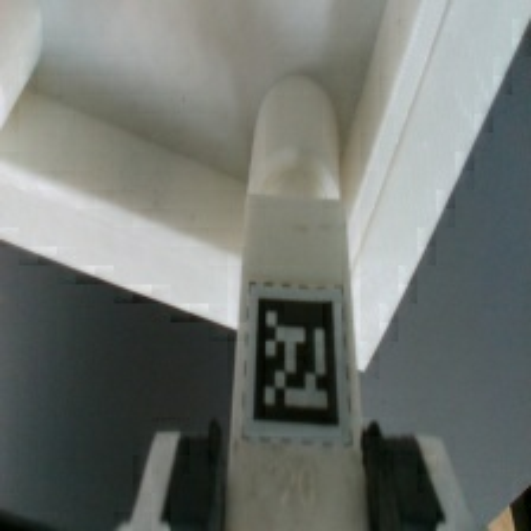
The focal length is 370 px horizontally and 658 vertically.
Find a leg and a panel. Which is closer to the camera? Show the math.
Leg: pixel (297, 238), depth ≈ 8.8 cm
Panel: pixel (96, 214), depth ≈ 14.1 cm
Compare the depths: 8.8 < 14.1
Closer: leg
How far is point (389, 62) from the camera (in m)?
0.11
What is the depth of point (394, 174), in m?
0.12
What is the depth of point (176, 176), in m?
0.15
